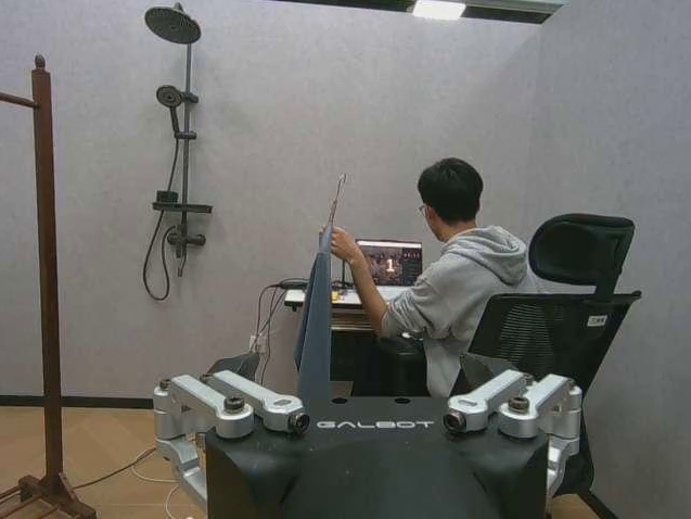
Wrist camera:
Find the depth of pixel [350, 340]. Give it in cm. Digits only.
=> 213.3
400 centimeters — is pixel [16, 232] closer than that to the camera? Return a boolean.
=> True
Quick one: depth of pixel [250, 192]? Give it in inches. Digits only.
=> 87.8
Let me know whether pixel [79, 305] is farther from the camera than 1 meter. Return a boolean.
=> True
